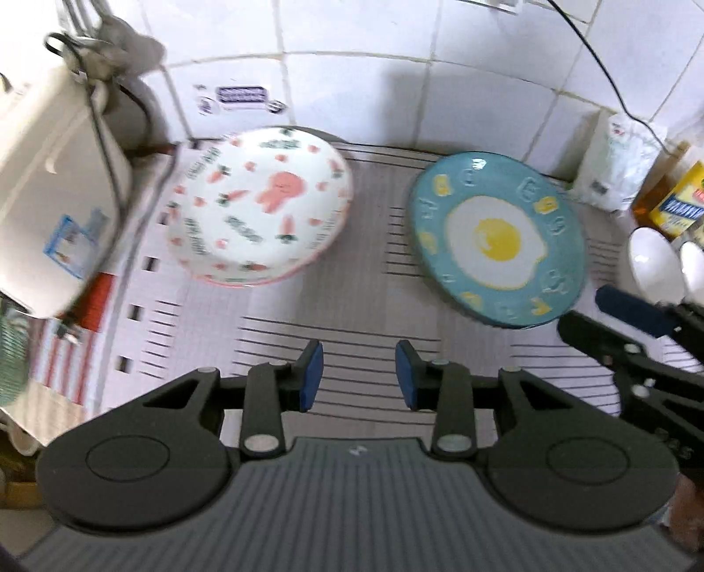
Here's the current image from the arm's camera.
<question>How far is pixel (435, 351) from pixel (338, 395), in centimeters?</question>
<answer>Roughly 9.3 cm</answer>
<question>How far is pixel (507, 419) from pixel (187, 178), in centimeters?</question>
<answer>Roughly 37.2 cm</answer>
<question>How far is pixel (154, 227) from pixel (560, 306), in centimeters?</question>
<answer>Roughly 43.6 cm</answer>
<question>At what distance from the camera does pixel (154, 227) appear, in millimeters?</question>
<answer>Roughly 328 mm</answer>
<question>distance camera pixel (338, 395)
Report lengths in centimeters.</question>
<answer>Roughly 26.4 cm</answer>
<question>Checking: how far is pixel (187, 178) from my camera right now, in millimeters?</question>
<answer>Roughly 328 mm</answer>
